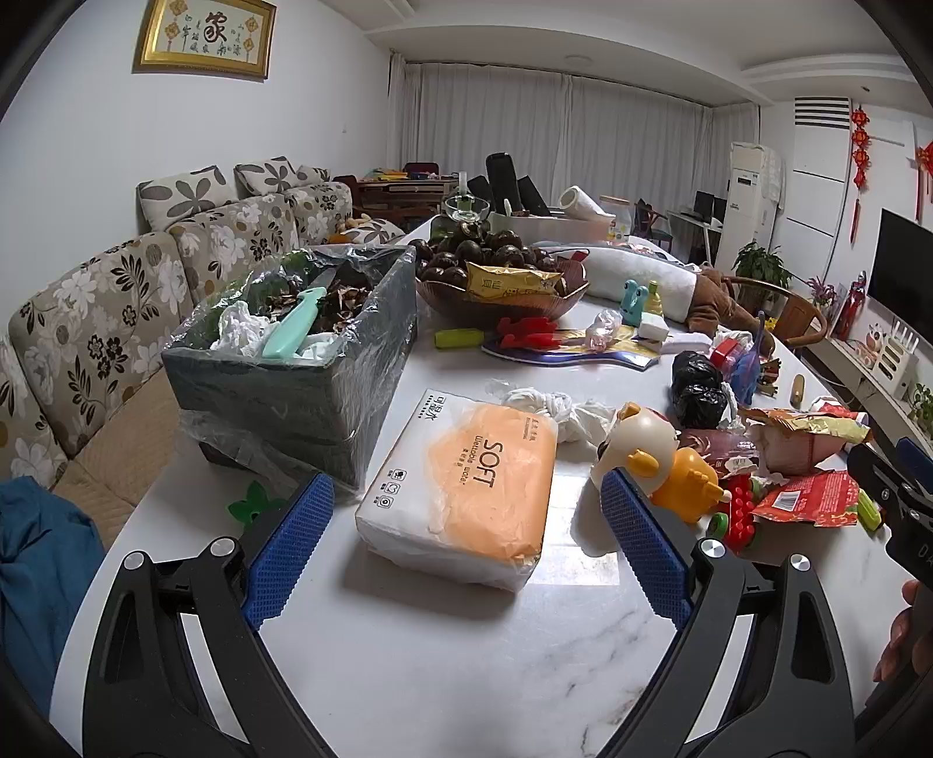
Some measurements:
teleop here, will the tissue pack at x=455, y=504 fit between the pads at 0.12 metres open?
Yes
Which one is closer to the lens, the tissue pack at x=455, y=504 or the yellow-edged packet at x=490, y=283, in this image?
tissue pack
